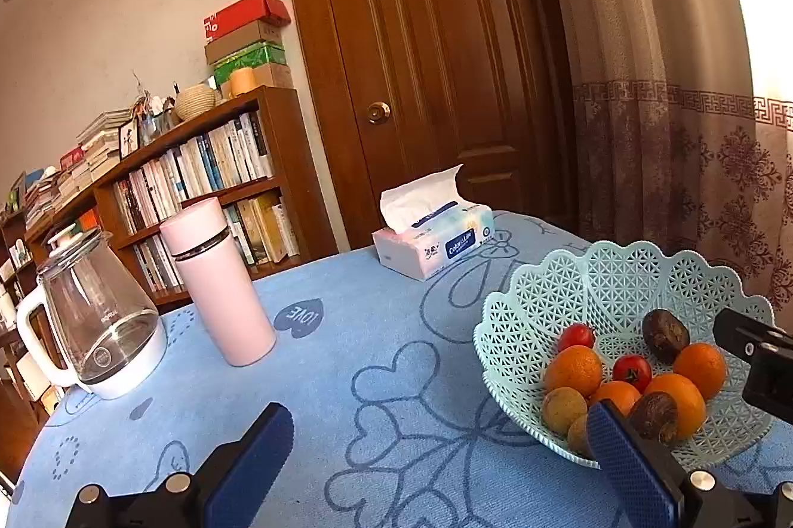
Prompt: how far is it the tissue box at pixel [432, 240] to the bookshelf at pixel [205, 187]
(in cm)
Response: The real-world distance between the tissue box at pixel [432, 240] and the bookshelf at pixel [205, 187] is approximately 97.2 centimetres.

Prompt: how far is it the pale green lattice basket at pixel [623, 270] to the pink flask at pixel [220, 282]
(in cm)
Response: The real-world distance between the pale green lattice basket at pixel [623, 270] and the pink flask at pixel [220, 282] is approximately 35.9 centimetres.

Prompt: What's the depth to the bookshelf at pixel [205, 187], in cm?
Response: The bookshelf at pixel [205, 187] is at a depth of 96.1 centimetres.

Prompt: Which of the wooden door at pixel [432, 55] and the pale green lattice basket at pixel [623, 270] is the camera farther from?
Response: Given the wooden door at pixel [432, 55] and the pale green lattice basket at pixel [623, 270], the farther one from the lens is the wooden door.

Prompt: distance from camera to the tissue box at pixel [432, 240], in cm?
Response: The tissue box at pixel [432, 240] sits 40.4 centimetres from the camera.

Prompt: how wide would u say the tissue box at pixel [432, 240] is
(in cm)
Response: The breadth of the tissue box at pixel [432, 240] is about 14.7 centimetres.

